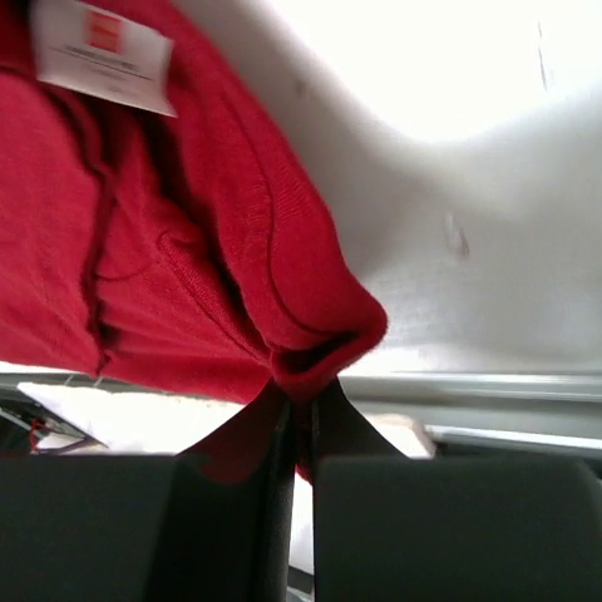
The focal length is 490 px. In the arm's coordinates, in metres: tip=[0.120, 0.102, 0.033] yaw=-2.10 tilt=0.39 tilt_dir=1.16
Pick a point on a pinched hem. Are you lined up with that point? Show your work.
Pinched hem: pixel (305, 339)
Going straight down, the gripper lands at: (341, 301)
Gap right in the picture ≈ 0.004 m
Gap up in the picture ≈ 0.029 m (measured parallel to the ground, though from here the point appears below the landing spot)
Picture right, in the arm's axes = (cos(yaw), sin(yaw)) = (cos(-2.10), sin(-2.10)) = (-0.505, -0.863)
Picture up, in the arm's axes = (-sin(yaw), cos(yaw)) = (0.863, -0.505)
Move = gap right × picture right + gap up × picture up = 0.004 × (-0.505, -0.863) + 0.029 × (0.863, -0.505) = (0.023, -0.018) m
Target = tip + move = (0.120, 0.102) + (0.023, -0.018) = (0.143, 0.084) m
Length of the move = √(0.023² + (-0.018)²) = 0.029 m
Lined up (within 0.02 m)? 0.029 ≥ 0.02, so no
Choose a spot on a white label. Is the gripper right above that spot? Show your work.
White label: pixel (100, 53)
Going straight down, the gripper lands at: (341, 301)
Gap right in the picture ≈ -0.051 m
Gap up in the picture ≈ 0.079 m
Picture right, in the arm's axes = (cos(yaw), sin(yaw)) = (cos(-2.10), sin(-2.10)) = (-0.505, -0.863)
Picture up, in the arm's axes = (-sin(yaw), cos(yaw)) = (0.863, -0.505)
Move = gap right × picture right + gap up × picture up = -0.051 × (-0.505, -0.863) + 0.079 × (0.863, -0.505) = (0.094, 0.004) m
Target = tip + move = (0.120, 0.102) + (0.094, 0.004) = (0.214, 0.106) m
Length of the move = √(0.094² + 0.004²) = 0.094 m
Lined up (within 0.02 m)? 0.094 ≥ 0.02, so no
